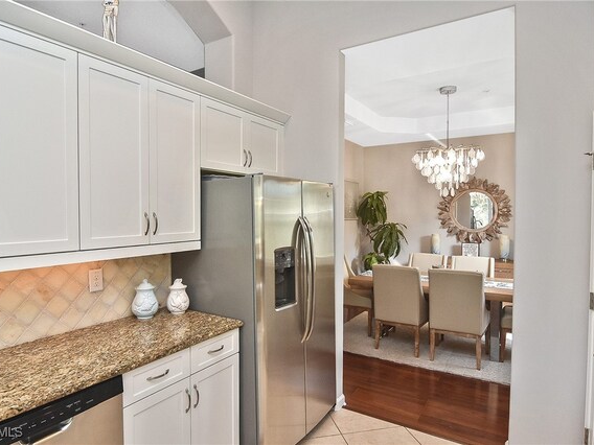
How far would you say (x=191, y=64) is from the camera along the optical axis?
3533mm

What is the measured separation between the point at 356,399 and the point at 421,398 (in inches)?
21.6

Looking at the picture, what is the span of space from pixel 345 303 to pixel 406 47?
9.79ft

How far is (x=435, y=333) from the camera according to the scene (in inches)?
158

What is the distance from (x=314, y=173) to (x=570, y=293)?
178 centimetres

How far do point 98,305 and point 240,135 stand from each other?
138 centimetres

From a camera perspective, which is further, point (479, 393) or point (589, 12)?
point (479, 393)

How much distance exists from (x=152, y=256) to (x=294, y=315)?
1001 millimetres

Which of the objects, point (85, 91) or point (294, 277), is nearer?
point (85, 91)

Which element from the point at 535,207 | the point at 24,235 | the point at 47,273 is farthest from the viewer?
the point at 535,207

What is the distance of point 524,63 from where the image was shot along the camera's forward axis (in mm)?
2165

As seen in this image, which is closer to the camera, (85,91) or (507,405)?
(85,91)

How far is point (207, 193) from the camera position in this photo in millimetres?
2264

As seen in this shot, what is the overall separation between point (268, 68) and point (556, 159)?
216cm

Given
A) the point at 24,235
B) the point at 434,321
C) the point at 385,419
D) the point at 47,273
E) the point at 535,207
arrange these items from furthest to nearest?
the point at 434,321
the point at 385,419
the point at 535,207
the point at 47,273
the point at 24,235

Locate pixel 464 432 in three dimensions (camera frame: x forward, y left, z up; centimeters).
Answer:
(259, -117, -147)

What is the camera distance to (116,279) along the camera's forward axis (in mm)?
2131

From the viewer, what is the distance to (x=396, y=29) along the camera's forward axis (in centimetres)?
257

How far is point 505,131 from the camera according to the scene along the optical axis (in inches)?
218

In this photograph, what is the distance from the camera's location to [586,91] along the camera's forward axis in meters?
2.03

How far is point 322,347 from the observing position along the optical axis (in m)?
2.63

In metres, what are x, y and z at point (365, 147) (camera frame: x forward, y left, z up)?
(6.69, -1.24, 1.36)

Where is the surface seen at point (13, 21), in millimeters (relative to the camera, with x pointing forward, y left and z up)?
(1373, 1092, 774)
